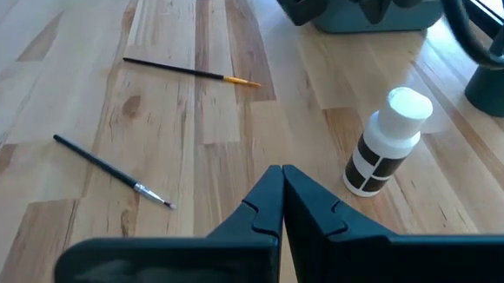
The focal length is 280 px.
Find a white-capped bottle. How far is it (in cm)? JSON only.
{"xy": [384, 148], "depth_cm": 18.5}
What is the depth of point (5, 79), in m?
0.31
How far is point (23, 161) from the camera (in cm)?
24.9
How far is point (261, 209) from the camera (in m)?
0.07
